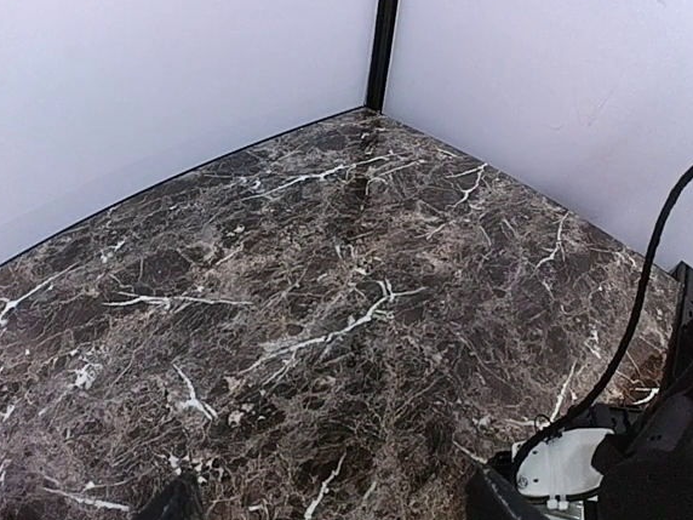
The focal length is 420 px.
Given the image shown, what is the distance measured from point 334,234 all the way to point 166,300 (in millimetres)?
222

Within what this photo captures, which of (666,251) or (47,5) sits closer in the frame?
(47,5)

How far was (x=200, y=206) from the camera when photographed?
544mm

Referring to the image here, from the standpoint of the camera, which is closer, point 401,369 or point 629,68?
point 401,369

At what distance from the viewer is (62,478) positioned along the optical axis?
25.9 centimetres

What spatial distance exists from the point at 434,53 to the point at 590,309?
58.2 centimetres

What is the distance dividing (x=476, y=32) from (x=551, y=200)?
0.345 m

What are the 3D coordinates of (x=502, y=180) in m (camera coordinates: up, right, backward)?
(0.141, 0.273, -0.687)

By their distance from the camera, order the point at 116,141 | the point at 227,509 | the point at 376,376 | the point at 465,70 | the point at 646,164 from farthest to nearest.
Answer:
the point at 465,70
the point at 646,164
the point at 116,141
the point at 376,376
the point at 227,509

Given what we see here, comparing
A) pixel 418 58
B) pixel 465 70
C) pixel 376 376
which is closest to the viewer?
pixel 376 376

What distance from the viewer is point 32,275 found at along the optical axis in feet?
1.366

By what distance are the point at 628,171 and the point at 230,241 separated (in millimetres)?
654

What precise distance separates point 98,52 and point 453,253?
531 millimetres

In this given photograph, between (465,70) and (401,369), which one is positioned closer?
(401,369)

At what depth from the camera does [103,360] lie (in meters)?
0.352

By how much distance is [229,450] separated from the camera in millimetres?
309

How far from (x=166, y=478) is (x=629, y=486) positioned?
1.036 feet

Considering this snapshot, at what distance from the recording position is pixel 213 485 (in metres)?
0.285

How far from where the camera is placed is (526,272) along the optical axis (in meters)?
0.511

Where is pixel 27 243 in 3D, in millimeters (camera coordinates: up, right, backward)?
(28, -448, -464)

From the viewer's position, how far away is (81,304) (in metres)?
0.396

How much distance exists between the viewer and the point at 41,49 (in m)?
0.360

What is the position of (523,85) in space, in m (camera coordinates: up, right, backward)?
(0.319, 0.326, -0.670)
